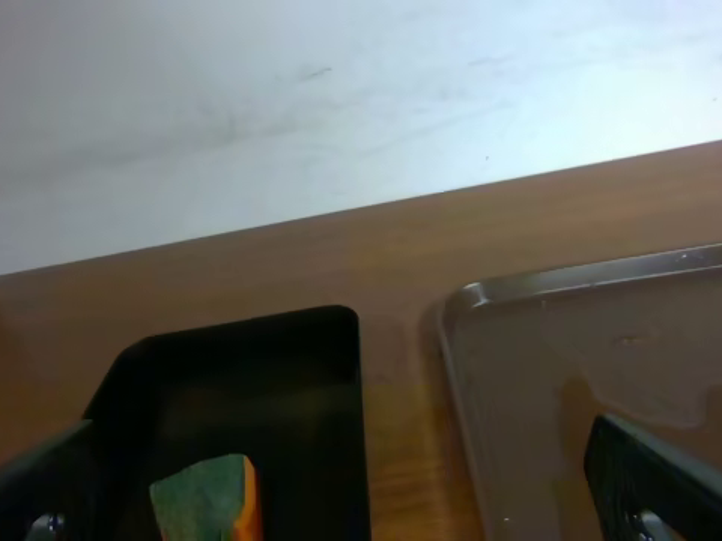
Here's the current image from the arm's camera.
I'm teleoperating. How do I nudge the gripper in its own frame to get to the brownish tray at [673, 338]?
right by 22.1 cm, down by 11.4 cm, forward by 20.5 cm

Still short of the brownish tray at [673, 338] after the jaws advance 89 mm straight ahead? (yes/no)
yes

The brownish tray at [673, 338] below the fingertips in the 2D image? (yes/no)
no

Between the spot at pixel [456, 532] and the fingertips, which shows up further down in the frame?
the spot at pixel [456, 532]

